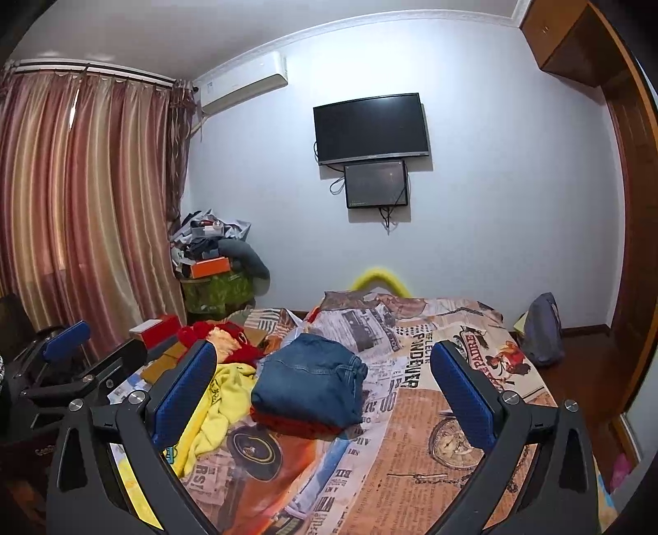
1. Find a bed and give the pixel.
(411,439)
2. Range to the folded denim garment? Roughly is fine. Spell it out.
Twenty-one inches
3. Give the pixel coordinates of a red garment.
(230,336)
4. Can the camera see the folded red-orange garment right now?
Yes
